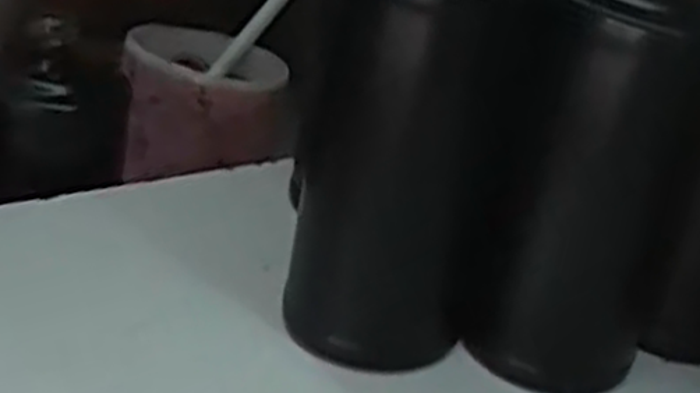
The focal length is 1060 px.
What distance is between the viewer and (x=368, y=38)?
41.1 centimetres

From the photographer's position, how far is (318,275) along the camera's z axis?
1.464ft

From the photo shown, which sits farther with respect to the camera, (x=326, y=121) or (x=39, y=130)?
(x=39, y=130)

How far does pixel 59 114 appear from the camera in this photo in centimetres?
54.1

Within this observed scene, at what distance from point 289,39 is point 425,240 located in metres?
0.378

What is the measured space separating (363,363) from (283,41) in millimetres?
386

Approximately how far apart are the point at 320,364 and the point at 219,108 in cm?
28.3

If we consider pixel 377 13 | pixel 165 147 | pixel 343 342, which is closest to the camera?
pixel 377 13

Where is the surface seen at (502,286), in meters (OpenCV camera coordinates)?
(0.066, 0.039, 0.456)

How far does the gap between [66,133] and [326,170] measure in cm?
17.2

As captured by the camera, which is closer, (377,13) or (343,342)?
(377,13)

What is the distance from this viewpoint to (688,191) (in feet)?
1.485

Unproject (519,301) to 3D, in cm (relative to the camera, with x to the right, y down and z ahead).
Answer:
(7.4, 4.6, 46.1)

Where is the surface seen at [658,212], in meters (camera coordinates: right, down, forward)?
(0.135, 0.007, 0.454)

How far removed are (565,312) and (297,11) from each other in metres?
0.387

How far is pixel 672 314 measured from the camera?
47.3 centimetres

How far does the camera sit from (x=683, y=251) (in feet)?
1.519

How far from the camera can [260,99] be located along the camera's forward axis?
27.65 inches

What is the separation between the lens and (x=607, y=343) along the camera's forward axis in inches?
18.52

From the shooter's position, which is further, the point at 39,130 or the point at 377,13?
the point at 39,130

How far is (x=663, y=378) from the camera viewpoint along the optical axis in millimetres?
462

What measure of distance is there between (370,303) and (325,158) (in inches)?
2.53

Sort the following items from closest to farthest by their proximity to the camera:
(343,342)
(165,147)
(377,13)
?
(377,13), (343,342), (165,147)
